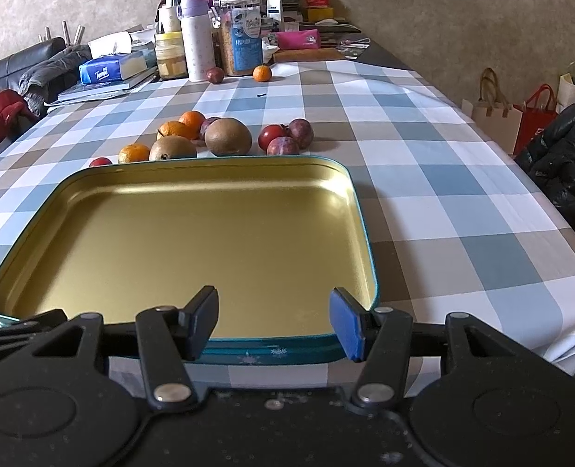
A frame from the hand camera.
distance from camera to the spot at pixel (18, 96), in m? 0.663 m.
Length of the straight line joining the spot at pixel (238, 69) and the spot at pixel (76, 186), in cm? 48.1 cm.
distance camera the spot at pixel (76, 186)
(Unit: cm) 33.7 cm.
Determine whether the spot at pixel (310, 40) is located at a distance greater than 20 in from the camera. Yep.
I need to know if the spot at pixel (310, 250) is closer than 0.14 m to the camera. Nope.
